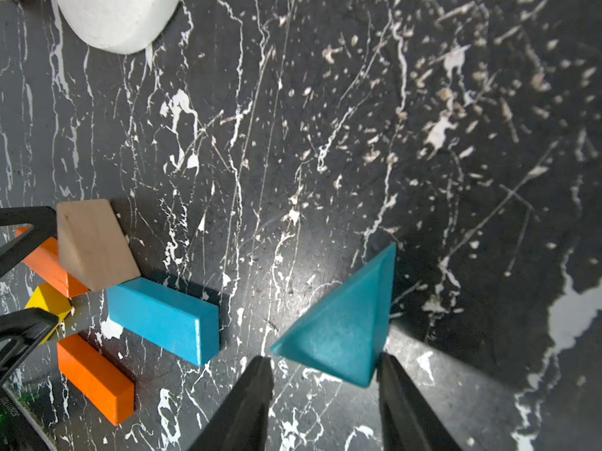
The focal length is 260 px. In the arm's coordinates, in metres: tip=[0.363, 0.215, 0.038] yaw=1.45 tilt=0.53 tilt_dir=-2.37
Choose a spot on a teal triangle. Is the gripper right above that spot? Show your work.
Teal triangle: pixel (341, 327)
Where the gripper would land: (352, 329)
Gap right in the image ≈ 0.009 m, ignoring height (the point only appears left of the landing spot because of the viewpoint)
Gap up in the image ≈ 0.020 m
Image right, in the arm's axes = (cos(yaw), sin(yaw)) = (cos(1.45), sin(1.45)) = (0.121, 0.993)
Image up, in the arm's axes = (-sin(yaw), cos(yaw)) = (-0.993, 0.121)
Move = gap right * image right + gap up * image up = 0.009 * (0.121, 0.993) + 0.020 * (-0.993, 0.121) = (-0.019, 0.011) m
Target = tip + move = (0.363, 0.215) + (-0.019, 0.011) = (0.344, 0.226) m
Distance to move = sqrt((-0.019)^2 + 0.011^2) = 0.022 m
Lined up (within 0.02 m)? 0.022 >= 0.02, so no
